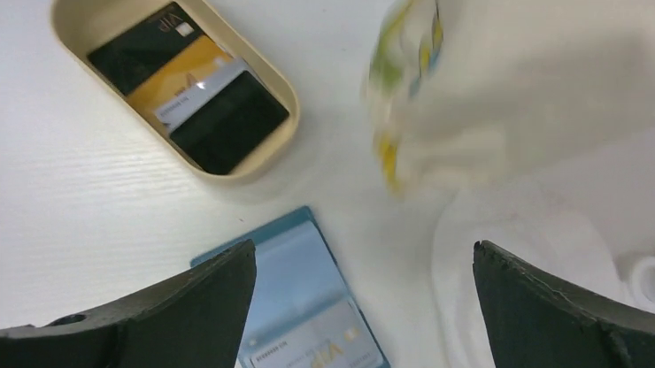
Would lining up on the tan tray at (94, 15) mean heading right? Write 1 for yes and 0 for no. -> 0
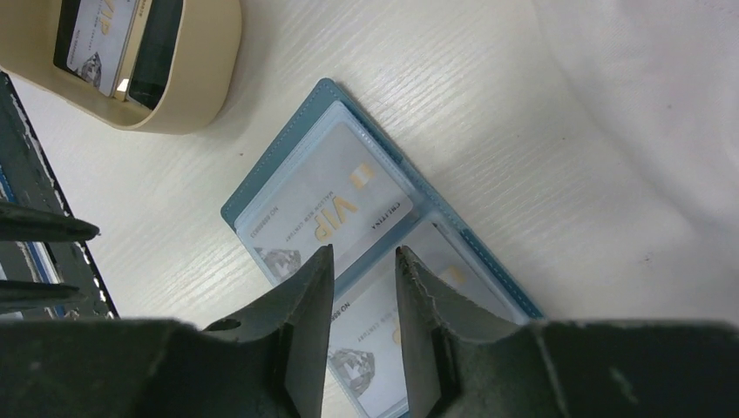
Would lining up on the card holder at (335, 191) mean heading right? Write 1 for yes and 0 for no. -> 0
